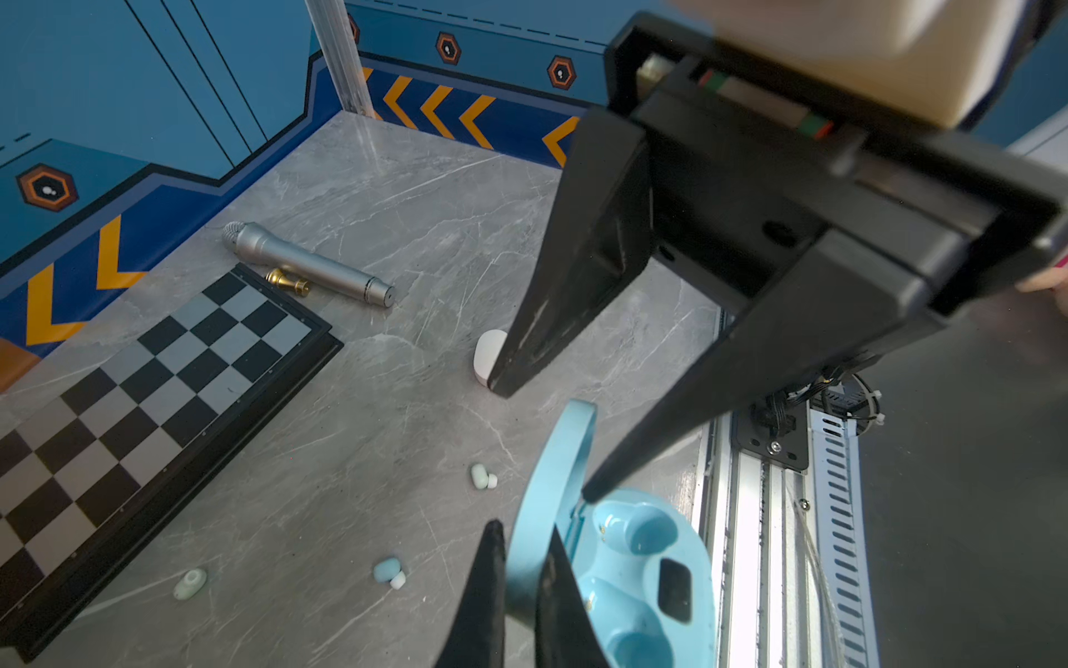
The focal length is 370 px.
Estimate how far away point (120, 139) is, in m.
0.450
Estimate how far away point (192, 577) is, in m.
0.305
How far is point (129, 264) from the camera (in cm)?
49.4
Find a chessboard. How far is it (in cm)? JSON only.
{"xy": [105, 462], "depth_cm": 32.6}
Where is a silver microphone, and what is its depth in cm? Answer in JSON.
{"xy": [257, 246], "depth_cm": 46.5}
